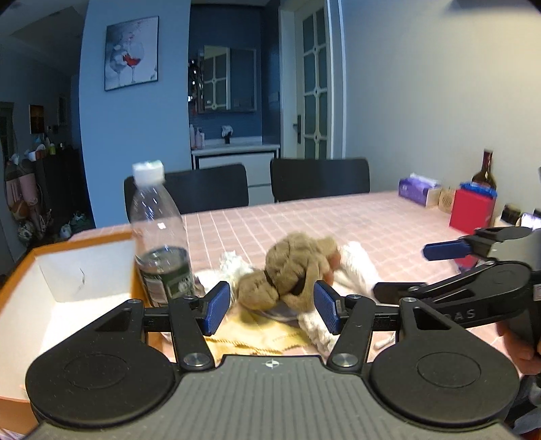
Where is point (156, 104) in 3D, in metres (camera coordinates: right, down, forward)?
(-0.913, -0.931, 1.631)

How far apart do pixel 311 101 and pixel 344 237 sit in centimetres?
159.0

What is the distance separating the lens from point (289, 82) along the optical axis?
6.398 feet

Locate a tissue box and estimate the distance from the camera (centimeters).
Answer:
(419, 191), 81.6 centimeters

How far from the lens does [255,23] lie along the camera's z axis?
2.093 m

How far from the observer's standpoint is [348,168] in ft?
3.212

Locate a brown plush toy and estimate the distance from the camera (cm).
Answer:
[290,270], 32.2 cm

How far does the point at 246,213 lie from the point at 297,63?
70.95 inches

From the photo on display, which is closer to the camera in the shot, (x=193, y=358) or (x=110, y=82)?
(x=193, y=358)

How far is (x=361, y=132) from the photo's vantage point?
122.5 centimetres

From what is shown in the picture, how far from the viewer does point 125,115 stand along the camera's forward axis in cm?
156.9

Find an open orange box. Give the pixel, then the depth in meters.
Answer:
(68, 270), 0.312 meters

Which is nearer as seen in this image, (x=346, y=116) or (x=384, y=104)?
(x=384, y=104)

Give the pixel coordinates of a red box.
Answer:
(471, 209)

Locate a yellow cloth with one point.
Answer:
(256, 331)

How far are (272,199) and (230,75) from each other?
137.7 cm

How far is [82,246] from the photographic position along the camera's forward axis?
0.315 m

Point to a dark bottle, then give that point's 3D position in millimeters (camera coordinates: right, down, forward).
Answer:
(486,172), at (666, -166, 572)

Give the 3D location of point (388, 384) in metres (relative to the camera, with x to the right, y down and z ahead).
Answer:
(0.028, 0.039, 0.049)

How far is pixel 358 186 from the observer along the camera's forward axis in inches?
38.41

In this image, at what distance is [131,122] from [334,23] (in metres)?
1.602

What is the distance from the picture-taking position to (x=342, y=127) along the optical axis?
1.359 metres

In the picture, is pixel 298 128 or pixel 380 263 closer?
pixel 380 263
